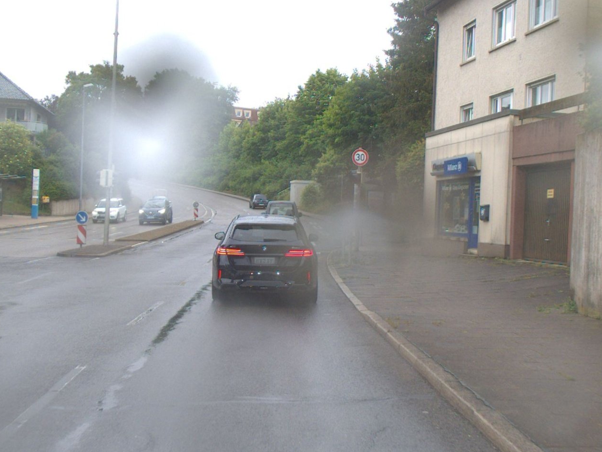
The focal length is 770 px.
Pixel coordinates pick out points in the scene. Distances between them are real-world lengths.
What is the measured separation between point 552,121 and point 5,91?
63449 mm

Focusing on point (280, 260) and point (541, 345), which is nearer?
point (541, 345)

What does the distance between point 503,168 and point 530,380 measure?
14333mm

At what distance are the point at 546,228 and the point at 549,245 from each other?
1.58 ft

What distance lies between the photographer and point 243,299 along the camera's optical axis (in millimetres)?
12497

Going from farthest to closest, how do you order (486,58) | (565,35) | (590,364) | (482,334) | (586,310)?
(486,58), (565,35), (586,310), (482,334), (590,364)

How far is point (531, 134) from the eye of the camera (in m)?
19.3

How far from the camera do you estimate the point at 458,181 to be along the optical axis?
25725 millimetres

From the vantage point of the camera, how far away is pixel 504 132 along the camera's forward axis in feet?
67.1

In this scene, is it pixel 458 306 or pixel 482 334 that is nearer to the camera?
pixel 482 334

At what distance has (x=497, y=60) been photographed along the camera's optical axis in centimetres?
2562

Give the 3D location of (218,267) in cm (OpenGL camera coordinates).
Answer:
(-134, -63, -1243)

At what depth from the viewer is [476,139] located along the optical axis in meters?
22.2

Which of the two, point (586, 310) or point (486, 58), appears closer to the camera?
point (586, 310)

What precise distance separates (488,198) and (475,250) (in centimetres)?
163

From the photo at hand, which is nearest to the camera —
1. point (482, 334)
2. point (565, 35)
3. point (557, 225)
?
point (482, 334)

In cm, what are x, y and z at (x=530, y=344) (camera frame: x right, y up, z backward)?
(250, -123, -854)

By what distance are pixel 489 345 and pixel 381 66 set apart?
51.3 m

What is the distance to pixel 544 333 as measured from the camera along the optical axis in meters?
9.37

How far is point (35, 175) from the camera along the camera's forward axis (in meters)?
60.4

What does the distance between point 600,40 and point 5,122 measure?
179ft

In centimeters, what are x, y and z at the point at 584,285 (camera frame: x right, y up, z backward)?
(436, -86, -1205)

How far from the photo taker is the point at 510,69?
2476cm
